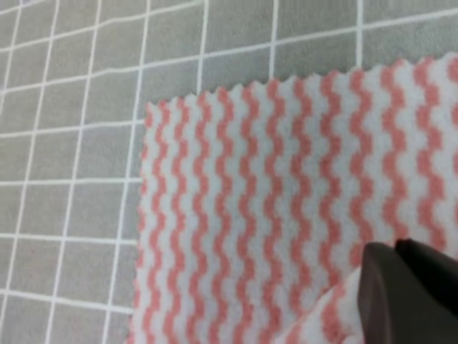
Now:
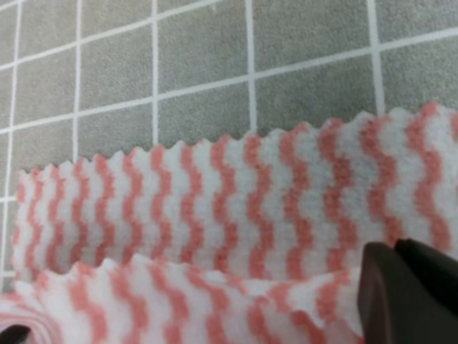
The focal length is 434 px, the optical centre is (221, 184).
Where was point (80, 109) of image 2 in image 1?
[205, 52]
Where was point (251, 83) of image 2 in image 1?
[359, 32]
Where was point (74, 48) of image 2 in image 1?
[203, 3]
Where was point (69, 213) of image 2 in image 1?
[193, 134]
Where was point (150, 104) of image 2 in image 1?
[268, 48]
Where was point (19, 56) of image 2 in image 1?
[151, 9]
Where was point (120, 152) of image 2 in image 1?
[240, 85]
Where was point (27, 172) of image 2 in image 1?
[155, 103]
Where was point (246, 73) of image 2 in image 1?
[355, 25]
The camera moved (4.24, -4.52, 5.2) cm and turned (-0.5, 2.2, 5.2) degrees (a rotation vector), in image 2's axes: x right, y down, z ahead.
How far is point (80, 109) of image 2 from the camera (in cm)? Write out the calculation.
Match in image 1: (205, 52)
Lens distortion: small
Corrected for the turn = (205, 52) rotated by (0.5, -2.2, -5.2) degrees = (176, 50)
Parallax in x = 176 - 80 = 96 px
Pixels from centre = 176 - 221 = -45 px
Depth = (focal length * move right - pixels from centre * move ahead) / parallax = (434 * 4.24 - (-45) * 5.2) / 96 = (1840.16 - (-234)) / 96 = 2074.16 / 96 = 21.6 cm
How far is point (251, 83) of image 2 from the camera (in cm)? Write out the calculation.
Match in image 1: (359, 32)
Lens distortion: small
Corrected for the turn = (359, 32) rotated by (0.5, -2.2, -5.2) degrees = (327, 18)
Parallax in x = 327 - 251 = 76 px
Pixels from centre = 327 - 221 = 106 px
Depth = (focal length * move right - pixels from centre * move ahead) / parallax = (434 * 4.24 - 106 * 5.2) / 76 = (1840.16 - 551.2) / 76 = 1288.96 / 76 = 17.0 cm
